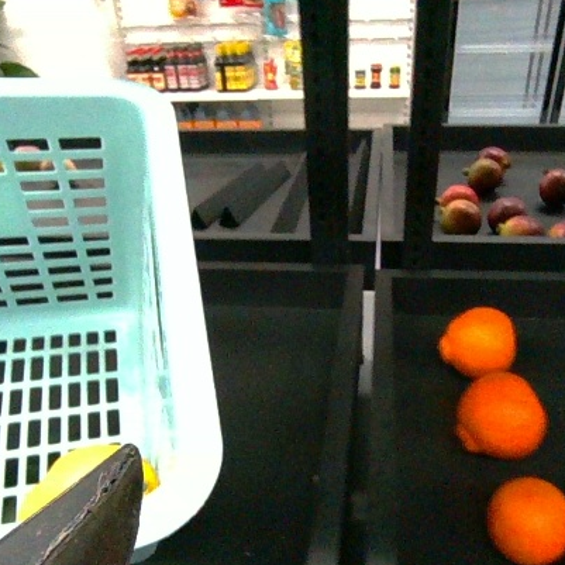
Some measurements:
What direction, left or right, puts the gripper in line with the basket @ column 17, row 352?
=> From the hand's current position, the basket @ column 17, row 352 is to the left.
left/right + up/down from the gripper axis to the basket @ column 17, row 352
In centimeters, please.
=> Aligning the claw with the basket @ column 17, row 352 in gripper coordinates takes 25.3 cm to the left and 15.7 cm down.
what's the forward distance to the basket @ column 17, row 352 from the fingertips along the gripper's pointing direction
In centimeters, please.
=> Only counting the approach direction, the basket @ column 17, row 352 is forward of the fingertip plane by 30.1 cm.
